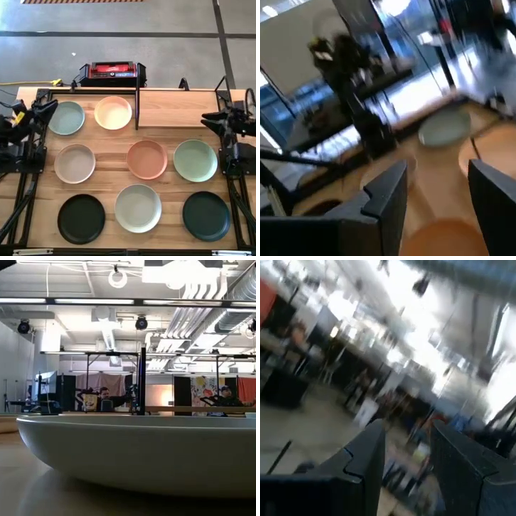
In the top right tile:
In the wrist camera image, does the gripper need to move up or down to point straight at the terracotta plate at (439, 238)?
down

